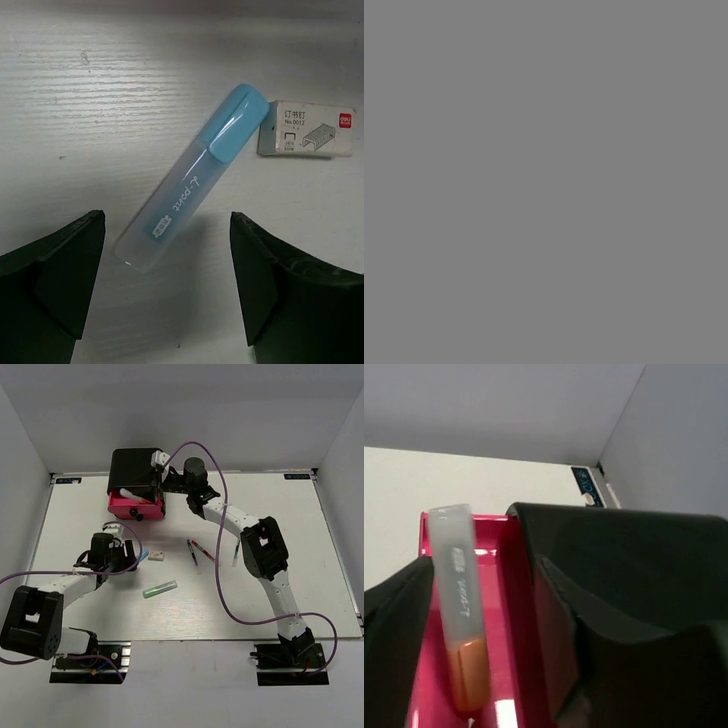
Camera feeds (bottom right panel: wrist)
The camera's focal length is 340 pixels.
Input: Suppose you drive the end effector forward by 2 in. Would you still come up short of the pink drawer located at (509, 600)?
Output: No.
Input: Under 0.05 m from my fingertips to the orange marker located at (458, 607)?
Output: Yes.
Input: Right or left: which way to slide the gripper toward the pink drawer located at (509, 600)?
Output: Right.
